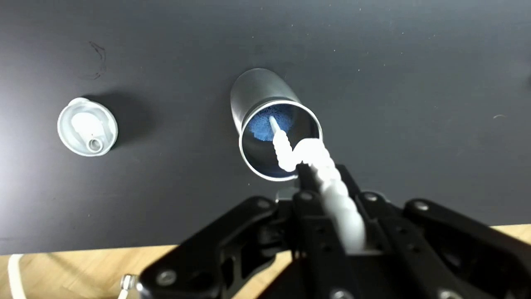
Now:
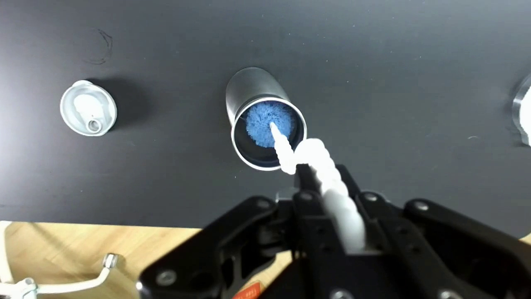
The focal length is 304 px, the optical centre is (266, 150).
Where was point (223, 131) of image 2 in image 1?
[231, 141]
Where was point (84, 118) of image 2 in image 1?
[84, 138]
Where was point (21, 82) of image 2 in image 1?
[14, 107]
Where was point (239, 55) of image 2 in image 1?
[241, 54]
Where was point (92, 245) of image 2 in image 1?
[108, 268]
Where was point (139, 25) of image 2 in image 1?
[132, 34]
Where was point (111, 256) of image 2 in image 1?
[128, 277]
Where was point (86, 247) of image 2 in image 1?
[102, 270]
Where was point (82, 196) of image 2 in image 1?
[90, 221]
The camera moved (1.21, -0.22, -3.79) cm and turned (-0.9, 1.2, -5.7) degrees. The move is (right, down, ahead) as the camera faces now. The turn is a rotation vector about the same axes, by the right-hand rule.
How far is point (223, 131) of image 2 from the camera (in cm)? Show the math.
Same point in image 1: (231, 141)
Lens distortion: small
Without the rotation = (231, 141) rotated by (0.9, -1.2, 5.7) degrees = (226, 132)
Disparity in x = 226 - 223 = 3 px, too small to triangulate
Depth: about 58.1 cm
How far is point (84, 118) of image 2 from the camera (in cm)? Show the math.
Same point in image 1: (84, 138)
Lens distortion: small
Without the rotation = (84, 138) rotated by (0.9, -1.2, 5.7) degrees = (77, 114)
Disparity in x = 77 - 84 = -7 px, too small to triangulate
Depth: about 52.8 cm
